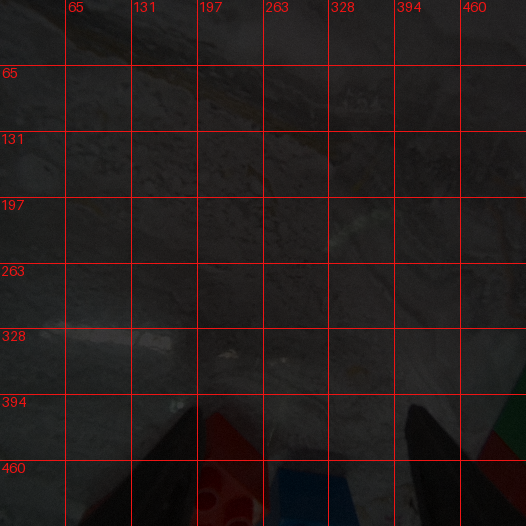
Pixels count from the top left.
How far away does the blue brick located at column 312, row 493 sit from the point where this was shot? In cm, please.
around 11.8 cm

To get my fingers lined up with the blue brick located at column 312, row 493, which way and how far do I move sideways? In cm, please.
right 0.3 cm

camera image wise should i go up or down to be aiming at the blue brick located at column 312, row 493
down

